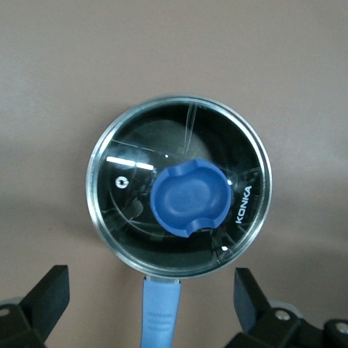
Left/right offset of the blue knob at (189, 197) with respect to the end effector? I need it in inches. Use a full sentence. The lateral shift required before the jaws line up with the blue knob at (189, 197) is 1.0in right.
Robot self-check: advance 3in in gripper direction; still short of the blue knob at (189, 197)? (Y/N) N
